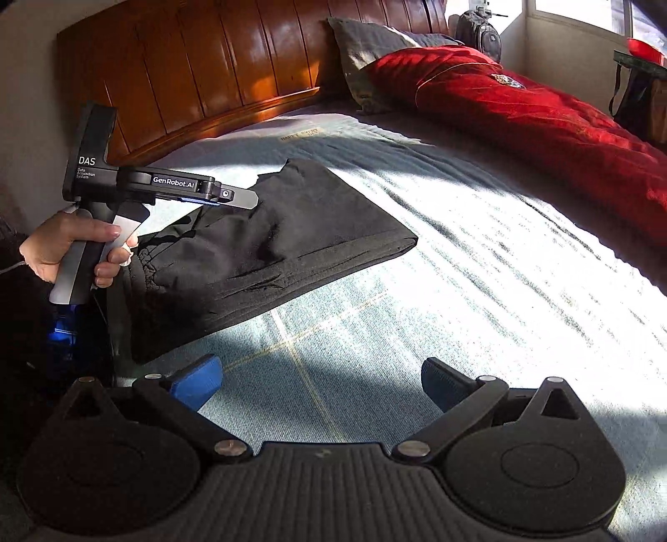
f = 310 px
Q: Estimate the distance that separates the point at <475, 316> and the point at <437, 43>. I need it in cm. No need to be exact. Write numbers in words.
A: one hundred twenty centimetres
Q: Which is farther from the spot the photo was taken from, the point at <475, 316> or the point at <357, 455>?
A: the point at <475, 316>
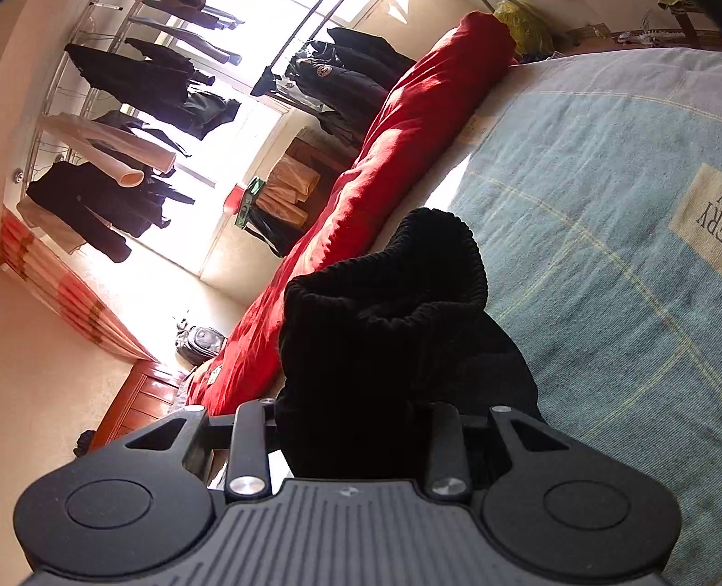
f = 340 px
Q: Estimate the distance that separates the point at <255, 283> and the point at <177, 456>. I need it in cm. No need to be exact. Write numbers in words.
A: two hundred seventy-six centimetres
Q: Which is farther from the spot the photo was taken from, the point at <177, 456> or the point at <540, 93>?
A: the point at <540, 93>
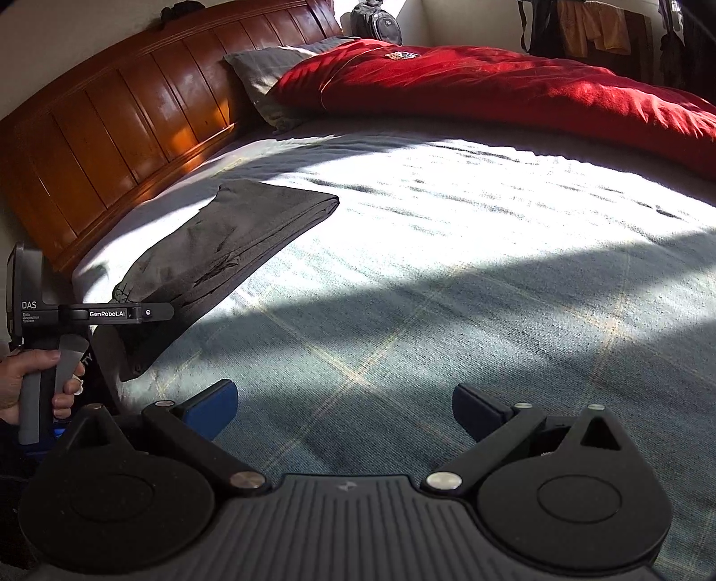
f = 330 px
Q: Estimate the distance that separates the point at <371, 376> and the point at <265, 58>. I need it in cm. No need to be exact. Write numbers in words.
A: one hundred sixteen centimetres
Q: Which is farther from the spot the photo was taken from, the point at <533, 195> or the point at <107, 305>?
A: the point at <533, 195>
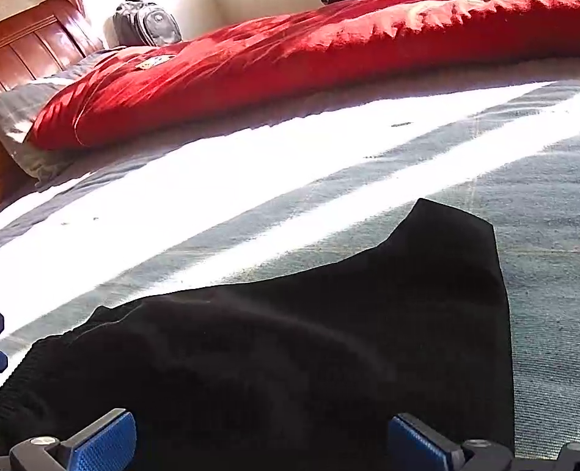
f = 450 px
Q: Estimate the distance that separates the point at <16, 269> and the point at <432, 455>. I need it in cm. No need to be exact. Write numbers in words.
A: sixty-nine centimetres
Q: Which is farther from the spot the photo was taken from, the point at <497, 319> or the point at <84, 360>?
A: the point at <84, 360>
